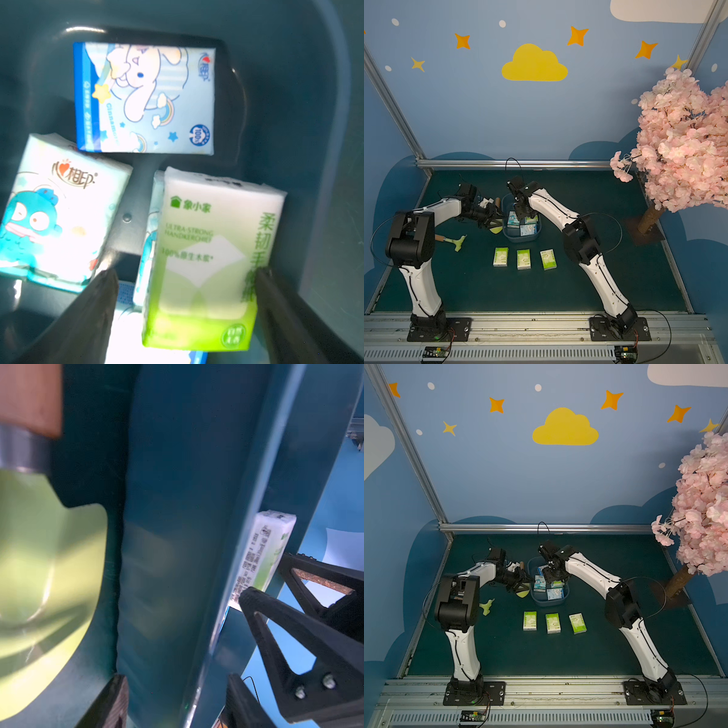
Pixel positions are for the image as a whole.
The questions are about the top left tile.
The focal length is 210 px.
> pointing line of jaws within 39mm of the box at (331,115)
no
> The green pack at (209,246) is the target. How far do I shift sideways and vertically to align (mm)? No need to be exact.
right by 7mm, up by 22mm
> the depth at the green pack at (209,246) (mm)? No need to be exact.
~88mm
